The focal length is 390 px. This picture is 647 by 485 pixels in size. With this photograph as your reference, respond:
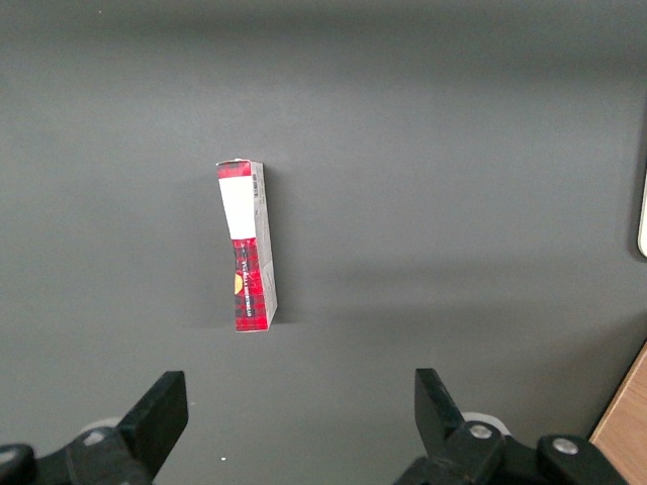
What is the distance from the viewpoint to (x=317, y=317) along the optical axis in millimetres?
567

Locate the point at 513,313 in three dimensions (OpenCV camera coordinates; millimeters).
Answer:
(270, 95, 564)

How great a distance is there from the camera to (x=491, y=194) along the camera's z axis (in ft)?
1.741

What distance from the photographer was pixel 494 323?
22.37 inches

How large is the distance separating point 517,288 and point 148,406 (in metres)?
0.548

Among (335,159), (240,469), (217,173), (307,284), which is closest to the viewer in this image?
(217,173)

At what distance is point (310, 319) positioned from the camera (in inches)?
22.33

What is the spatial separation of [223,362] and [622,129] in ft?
2.088

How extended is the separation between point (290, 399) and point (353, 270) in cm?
22.2

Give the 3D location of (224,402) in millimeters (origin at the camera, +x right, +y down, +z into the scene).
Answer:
(-154, 236, 595)

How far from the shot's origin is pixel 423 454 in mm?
622

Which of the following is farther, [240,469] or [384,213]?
[240,469]

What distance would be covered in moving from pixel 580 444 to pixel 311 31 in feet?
1.690

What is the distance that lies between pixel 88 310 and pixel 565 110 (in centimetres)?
71.3

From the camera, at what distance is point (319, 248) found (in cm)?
54.7

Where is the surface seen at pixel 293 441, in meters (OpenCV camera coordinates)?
(-0.051, 0.301, 0.609)

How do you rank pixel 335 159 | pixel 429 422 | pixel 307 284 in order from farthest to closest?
pixel 307 284 → pixel 335 159 → pixel 429 422

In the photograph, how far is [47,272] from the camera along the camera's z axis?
0.553m

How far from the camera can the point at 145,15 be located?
0.487 metres

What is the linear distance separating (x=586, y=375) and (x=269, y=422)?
48.7 cm

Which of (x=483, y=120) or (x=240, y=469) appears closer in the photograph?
(x=483, y=120)

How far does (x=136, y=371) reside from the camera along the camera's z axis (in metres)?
0.587
